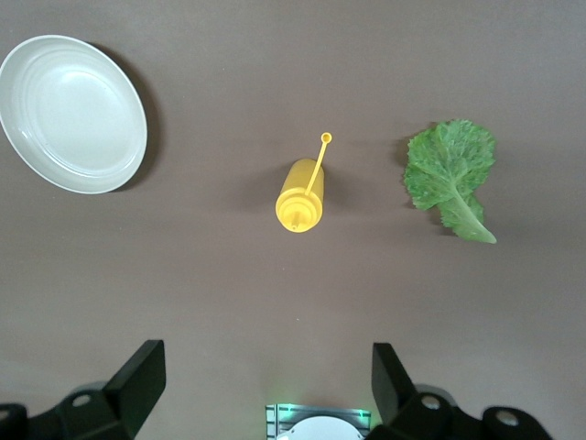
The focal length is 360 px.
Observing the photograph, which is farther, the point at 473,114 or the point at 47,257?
the point at 47,257

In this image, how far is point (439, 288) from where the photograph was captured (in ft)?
1.766

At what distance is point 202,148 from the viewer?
1.584 feet

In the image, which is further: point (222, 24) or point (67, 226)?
point (67, 226)

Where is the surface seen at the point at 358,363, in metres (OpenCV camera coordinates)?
(0.108, 0.243, 0.607)

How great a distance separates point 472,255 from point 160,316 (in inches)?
19.96

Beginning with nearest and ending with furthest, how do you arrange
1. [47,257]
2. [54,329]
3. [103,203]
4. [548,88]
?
1. [548,88]
2. [103,203]
3. [47,257]
4. [54,329]

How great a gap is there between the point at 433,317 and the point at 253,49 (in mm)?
471

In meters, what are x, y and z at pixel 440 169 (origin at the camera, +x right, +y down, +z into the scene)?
(0.184, -0.067, 0.446)

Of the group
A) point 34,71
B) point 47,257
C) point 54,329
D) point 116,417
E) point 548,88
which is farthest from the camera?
point 54,329

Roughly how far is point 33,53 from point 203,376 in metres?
0.557

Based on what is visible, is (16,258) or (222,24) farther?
(16,258)

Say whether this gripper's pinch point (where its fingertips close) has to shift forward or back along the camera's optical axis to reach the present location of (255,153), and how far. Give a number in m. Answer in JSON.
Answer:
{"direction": "forward", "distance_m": 0.316}

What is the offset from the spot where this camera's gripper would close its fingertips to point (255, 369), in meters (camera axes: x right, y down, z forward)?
(-0.061, 0.205, 0.467)

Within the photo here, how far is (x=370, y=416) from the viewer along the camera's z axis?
2.148 ft

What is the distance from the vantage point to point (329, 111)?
1.481 feet

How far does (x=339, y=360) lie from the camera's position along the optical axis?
608 mm

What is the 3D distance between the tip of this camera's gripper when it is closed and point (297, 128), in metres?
0.350

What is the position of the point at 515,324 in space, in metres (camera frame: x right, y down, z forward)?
(0.346, 0.161, 0.552)

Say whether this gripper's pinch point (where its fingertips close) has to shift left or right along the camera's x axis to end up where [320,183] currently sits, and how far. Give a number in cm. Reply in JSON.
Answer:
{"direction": "right", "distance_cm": 4.0}

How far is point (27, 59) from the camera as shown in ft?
1.442

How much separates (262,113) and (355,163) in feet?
0.458

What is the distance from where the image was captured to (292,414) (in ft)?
2.191

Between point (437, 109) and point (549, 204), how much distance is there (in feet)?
0.681

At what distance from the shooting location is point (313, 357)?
609 millimetres

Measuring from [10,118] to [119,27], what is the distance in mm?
195

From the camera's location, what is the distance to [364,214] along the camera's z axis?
0.502 meters
